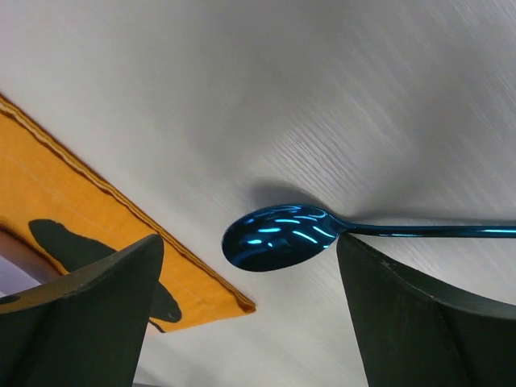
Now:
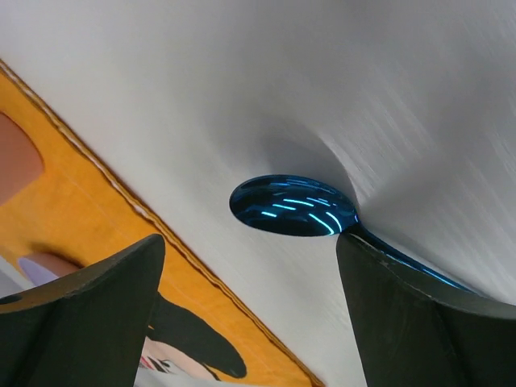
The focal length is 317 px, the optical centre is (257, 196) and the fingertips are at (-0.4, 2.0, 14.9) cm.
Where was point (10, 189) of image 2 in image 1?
out of view
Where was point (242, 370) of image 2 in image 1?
[177, 311]
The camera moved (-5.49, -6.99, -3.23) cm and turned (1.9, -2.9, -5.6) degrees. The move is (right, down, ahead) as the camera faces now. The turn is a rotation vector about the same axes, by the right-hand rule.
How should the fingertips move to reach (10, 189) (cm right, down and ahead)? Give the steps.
Same point in image 1: out of view, so can't triangulate
Depth by eye: about 24.1 cm
Right of the camera: about -19.1 cm
Down from the camera: about -0.6 cm
Offset = (right, down, depth) - fingertips = (-19.1, -0.6, 24.1) - (-0.4, 2.0, 14.9) = (-18.7, -2.6, 9.2) cm
Would the fingertips close on that exact spot? no
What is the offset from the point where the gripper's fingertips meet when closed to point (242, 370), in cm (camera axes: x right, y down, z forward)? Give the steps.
Same point in image 1: (177, 311)
Lens distortion: small
Without the rotation = (177, 311) rotated by (-1.9, 2.9, 5.6) degrees = (182, 314)
Shift in x = 182 - 242 = -60 px
Pixels from centre = 182 - 257 = -75 px
Depth = (focal length * move right - pixels from centre * move ahead) / shift = (317 * (-5.49) - (-75) * (-3.23)) / (-60) = (-1740.33 - 242.25) / (-60) = -1982.58 / (-60) = 33.0 cm
Right of the camera: about -1.6 cm
Down from the camera: about 18.3 cm
Offset = (right, down, depth) - fingertips = (-1.6, 18.3, 33.0) - (-0.4, 2.0, 14.9) = (-1.2, 16.3, 18.1) cm
Would the fingertips close on that exact spot? no
